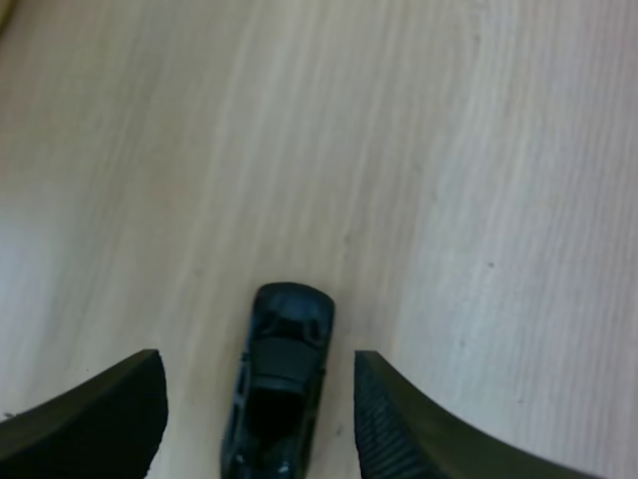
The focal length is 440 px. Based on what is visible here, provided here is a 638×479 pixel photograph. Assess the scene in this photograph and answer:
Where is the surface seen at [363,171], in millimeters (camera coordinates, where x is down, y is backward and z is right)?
(-25, -162, 16)

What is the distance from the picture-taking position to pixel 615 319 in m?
0.158

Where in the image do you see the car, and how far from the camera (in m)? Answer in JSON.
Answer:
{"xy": [278, 416], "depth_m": 0.129}

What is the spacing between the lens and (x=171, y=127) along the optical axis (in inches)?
6.37

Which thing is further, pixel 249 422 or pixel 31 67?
pixel 31 67

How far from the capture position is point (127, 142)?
0.160 metres

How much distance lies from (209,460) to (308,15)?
16.6 centimetres

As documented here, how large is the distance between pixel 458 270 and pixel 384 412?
78 mm

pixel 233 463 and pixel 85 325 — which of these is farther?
pixel 85 325

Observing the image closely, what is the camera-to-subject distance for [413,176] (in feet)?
0.533

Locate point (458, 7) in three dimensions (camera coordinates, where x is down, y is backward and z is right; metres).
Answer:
(-0.090, -0.173, 0.054)

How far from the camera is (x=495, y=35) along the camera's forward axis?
172 mm

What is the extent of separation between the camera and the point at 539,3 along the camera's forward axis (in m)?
0.174

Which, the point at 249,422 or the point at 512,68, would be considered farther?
the point at 512,68

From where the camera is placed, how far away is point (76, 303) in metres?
0.152

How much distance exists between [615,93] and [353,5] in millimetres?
106

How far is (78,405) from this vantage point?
84 mm

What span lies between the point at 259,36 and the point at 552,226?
0.427ft
